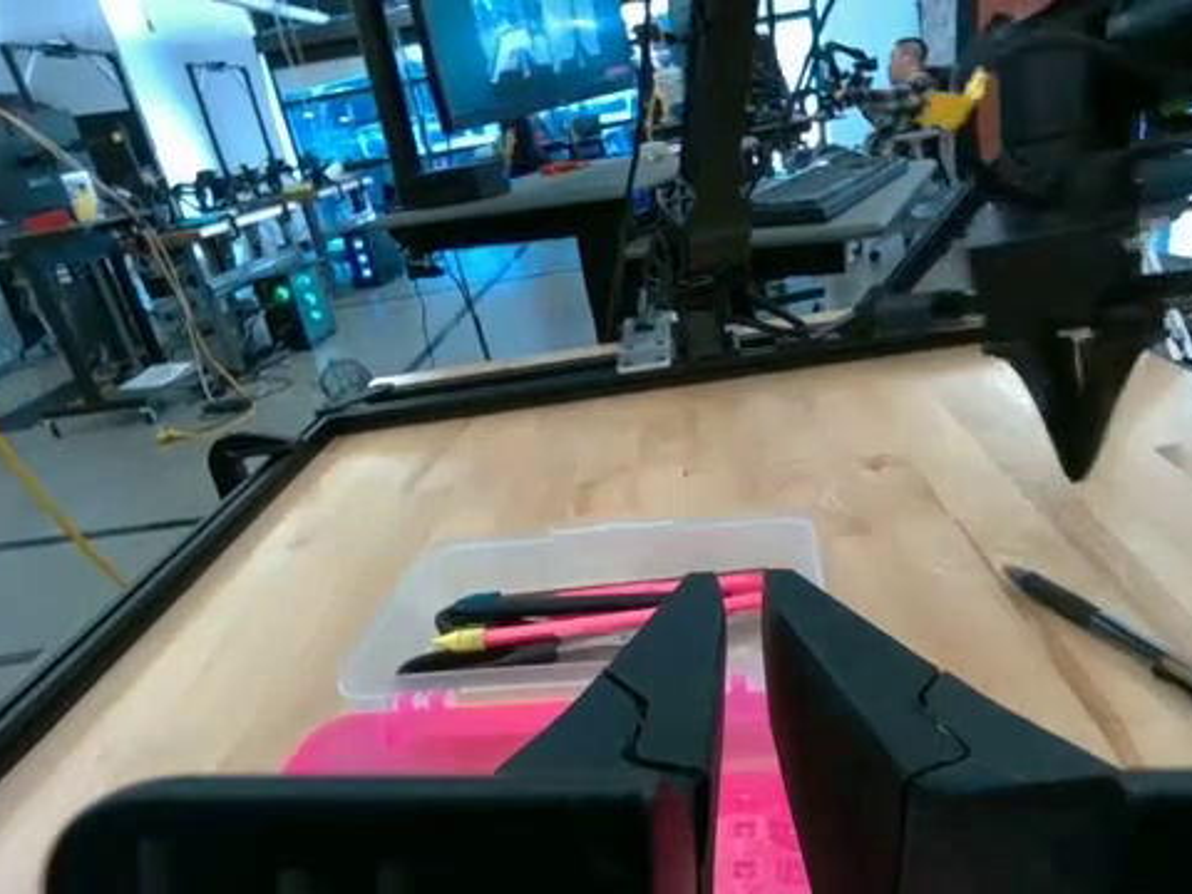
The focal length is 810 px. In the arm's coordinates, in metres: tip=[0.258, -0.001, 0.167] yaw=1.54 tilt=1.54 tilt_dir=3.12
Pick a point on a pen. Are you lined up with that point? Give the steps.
Pen: at (1163, 659)
Where the gripper would land if lowered straight down: below the picture
Gap right in the picture ≈ 0.173 m
Gap up in the picture ≈ 0.178 m
Picture right, in the arm's axes = (cos(yaw), sin(yaw)) = (cos(1.54), sin(1.54)) = (0.031, 1.000)
Picture up, in the arm's axes = (-sin(yaw), cos(yaw)) = (-1.000, 0.031)
Move = gap right × picture right + gap up × picture up = 0.173 × (0.031, 1.000) + 0.178 × (-1.000, 0.031) = (-0.173, 0.179) m
New position = tip + move = (0.258, -0.001) + (-0.173, 0.179) = (0.085, 0.178) m
Length of the move = √((-0.173)² + 0.179²) = 0.249 m
Lined up (within 0.02 m)? 0.249 ≥ 0.02, so no
